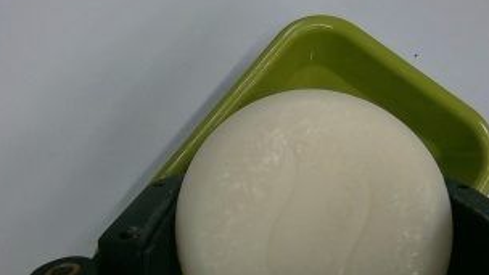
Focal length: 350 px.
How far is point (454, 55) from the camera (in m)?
0.177
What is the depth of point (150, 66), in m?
0.162
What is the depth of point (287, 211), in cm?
7.4
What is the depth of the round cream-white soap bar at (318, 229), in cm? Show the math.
Actual size ≈ 6.1 cm
Edge pixels: (177, 229), (451, 229)
Apparent size = 451 − 177 = 274 px
Depth = focal length × actual size ÷ apparent size = 350 × 6.1 ÷ 274 = 7.8 cm
